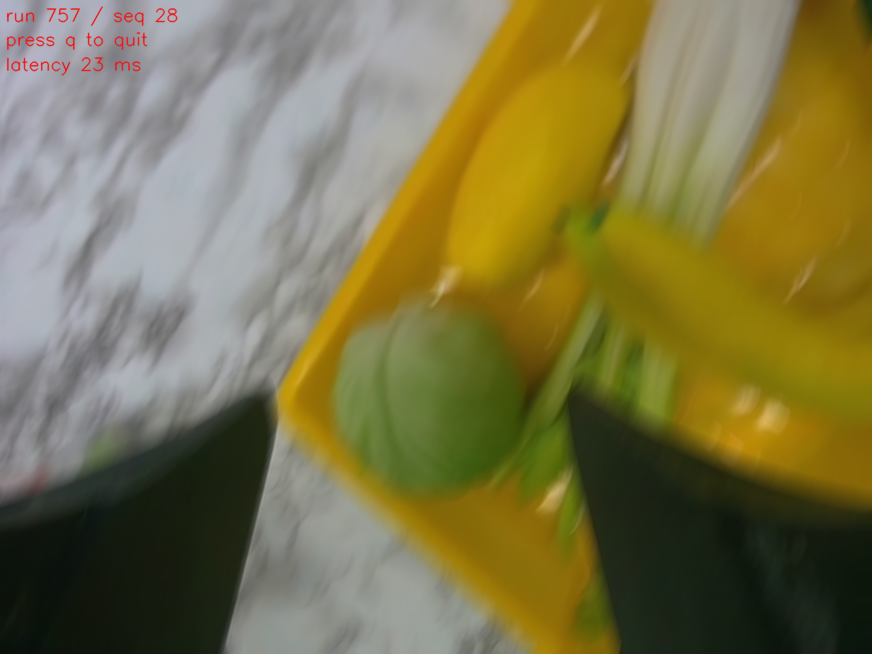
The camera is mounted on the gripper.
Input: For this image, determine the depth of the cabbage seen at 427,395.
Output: about 23.9 centimetres
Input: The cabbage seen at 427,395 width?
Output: about 8.9 centimetres
